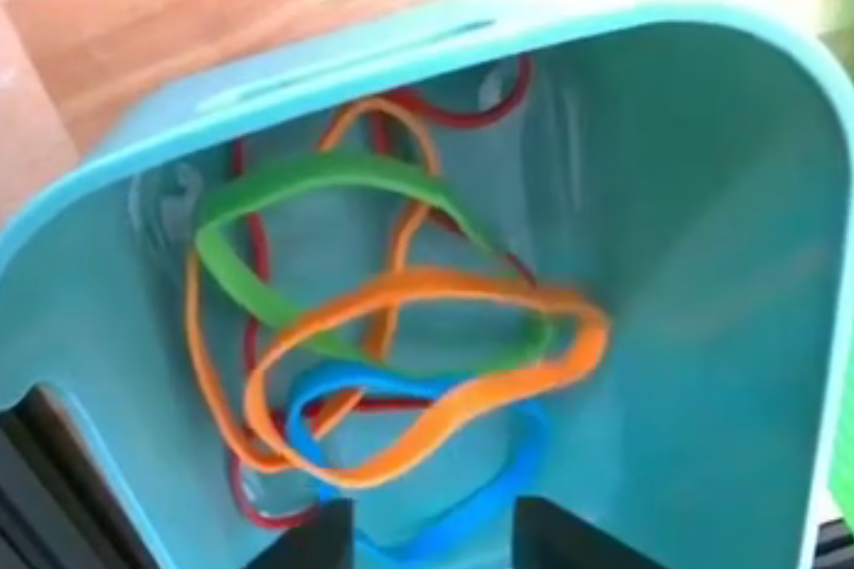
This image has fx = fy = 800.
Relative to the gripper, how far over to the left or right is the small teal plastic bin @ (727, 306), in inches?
1.8 inches to the right.

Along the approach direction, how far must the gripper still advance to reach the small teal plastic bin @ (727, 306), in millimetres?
24 millimetres.

